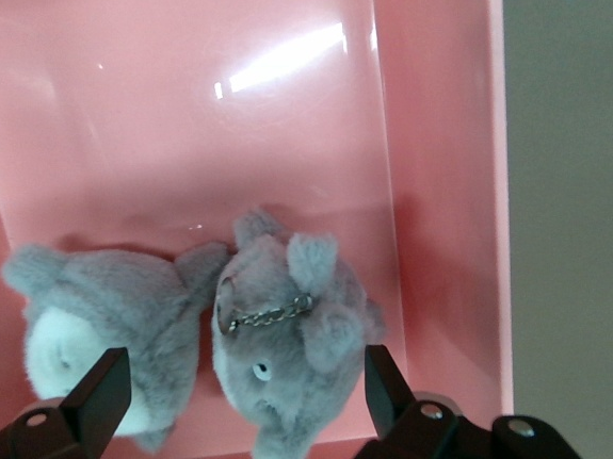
What 3D move, in the hand's own frame, puts the fingertips on the pink bin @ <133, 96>?
6.2 cm left; 11.0 cm up; 6.5 cm forward
How far do the fingertips need to slide left or right to match up with the small grey plush toy @ <296, 320>?
2.0 cm right
Up or down, in the image from the gripper's camera, to point the fingers at the small grey plush toy @ <296, 320>?
Up
